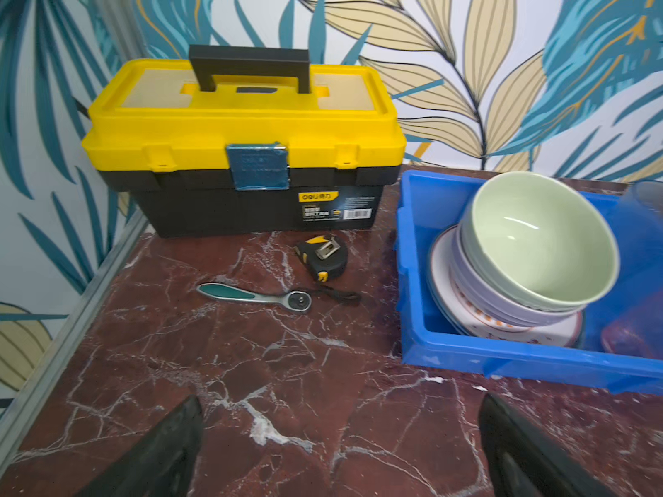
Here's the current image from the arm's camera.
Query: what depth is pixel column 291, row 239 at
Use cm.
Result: About 44.2 centimetres.
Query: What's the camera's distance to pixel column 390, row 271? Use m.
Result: About 0.415 metres.
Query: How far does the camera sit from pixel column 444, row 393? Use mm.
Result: About 318 millimetres.
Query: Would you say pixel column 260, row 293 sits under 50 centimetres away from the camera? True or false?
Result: True.
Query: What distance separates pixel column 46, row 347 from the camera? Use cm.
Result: About 37.4 centimetres.
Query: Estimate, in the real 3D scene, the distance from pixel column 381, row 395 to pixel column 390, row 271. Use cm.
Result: About 16.3 centimetres.
